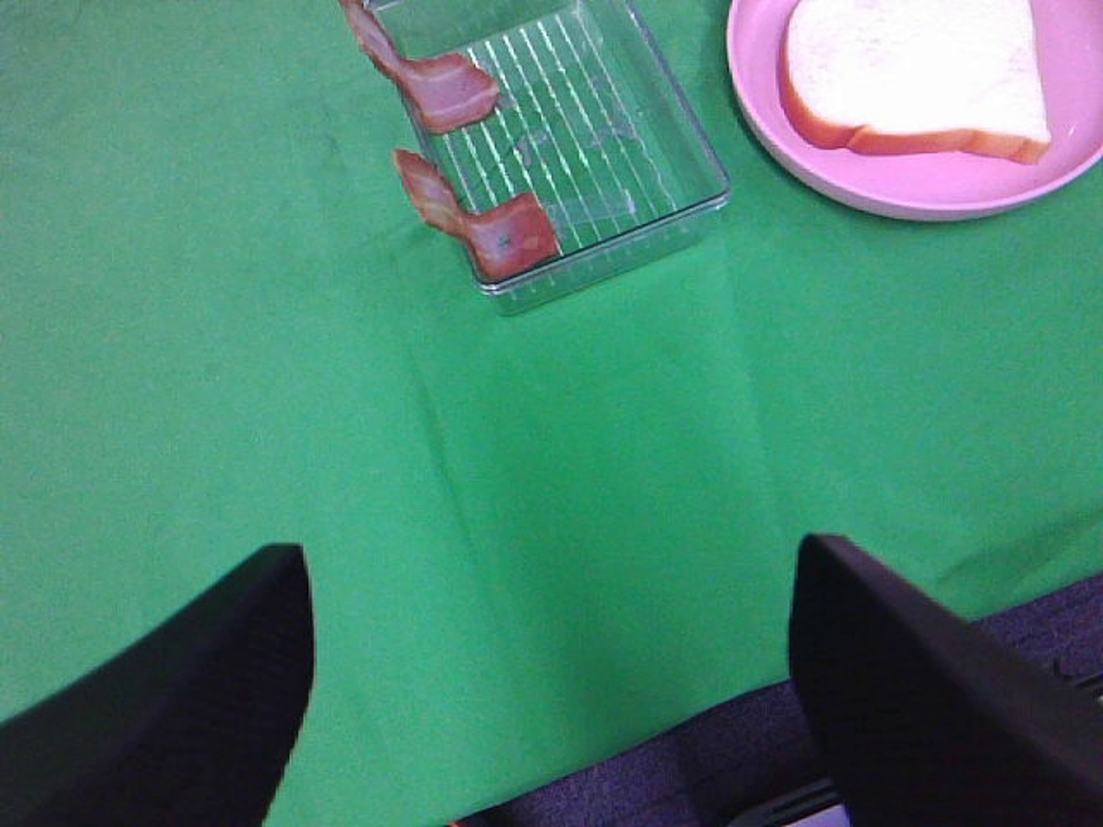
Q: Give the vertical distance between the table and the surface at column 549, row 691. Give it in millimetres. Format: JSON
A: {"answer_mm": 0}
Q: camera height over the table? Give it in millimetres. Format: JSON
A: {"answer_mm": 411}
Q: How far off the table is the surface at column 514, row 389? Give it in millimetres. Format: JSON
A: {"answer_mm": 0}
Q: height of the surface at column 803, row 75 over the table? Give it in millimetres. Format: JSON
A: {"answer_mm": 25}
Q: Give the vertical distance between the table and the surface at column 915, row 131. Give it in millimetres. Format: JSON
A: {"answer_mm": 25}
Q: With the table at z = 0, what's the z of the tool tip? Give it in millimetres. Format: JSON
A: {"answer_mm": 287}
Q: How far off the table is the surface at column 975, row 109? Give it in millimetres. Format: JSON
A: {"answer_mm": 25}
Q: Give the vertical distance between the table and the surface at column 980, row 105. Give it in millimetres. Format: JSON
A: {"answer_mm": 26}
